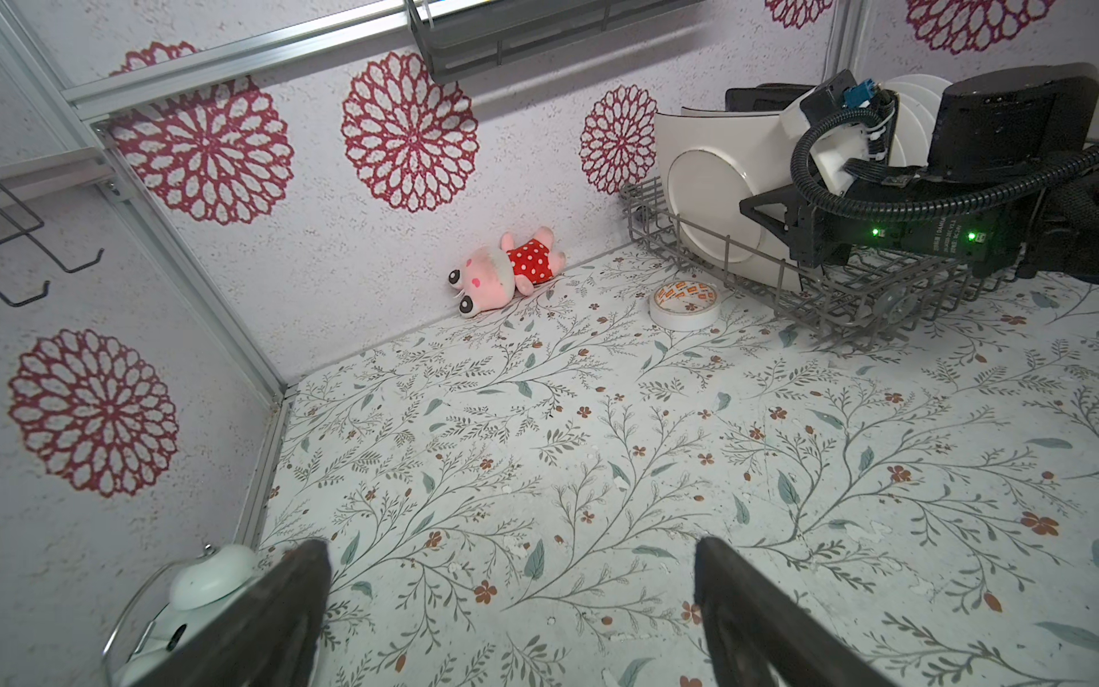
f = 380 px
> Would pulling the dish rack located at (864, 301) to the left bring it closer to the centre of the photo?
yes
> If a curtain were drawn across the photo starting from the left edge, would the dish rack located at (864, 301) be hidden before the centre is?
no
